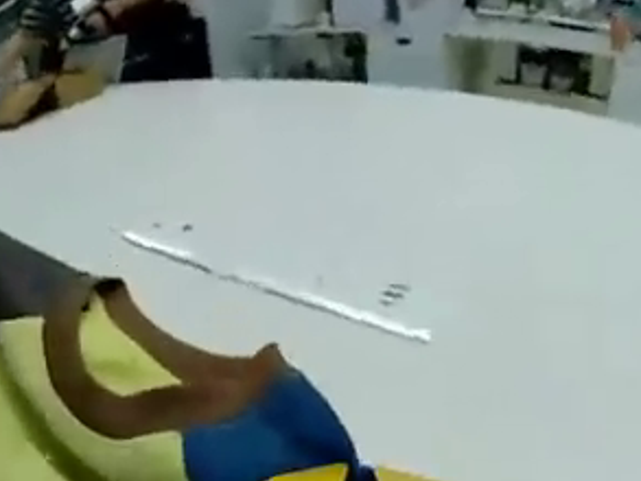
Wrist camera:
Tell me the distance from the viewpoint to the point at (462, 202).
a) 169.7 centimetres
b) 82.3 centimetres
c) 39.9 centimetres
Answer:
c) 39.9 centimetres
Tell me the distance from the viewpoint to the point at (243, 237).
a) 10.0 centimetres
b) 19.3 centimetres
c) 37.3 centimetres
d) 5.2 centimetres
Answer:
c) 37.3 centimetres
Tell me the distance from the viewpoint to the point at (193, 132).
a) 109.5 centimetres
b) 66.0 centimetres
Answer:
b) 66.0 centimetres
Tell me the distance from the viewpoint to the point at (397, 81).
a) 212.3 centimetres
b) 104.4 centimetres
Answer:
a) 212.3 centimetres
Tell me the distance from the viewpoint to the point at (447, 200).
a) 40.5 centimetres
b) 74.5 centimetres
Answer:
a) 40.5 centimetres
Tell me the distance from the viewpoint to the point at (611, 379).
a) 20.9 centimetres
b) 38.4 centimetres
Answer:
a) 20.9 centimetres
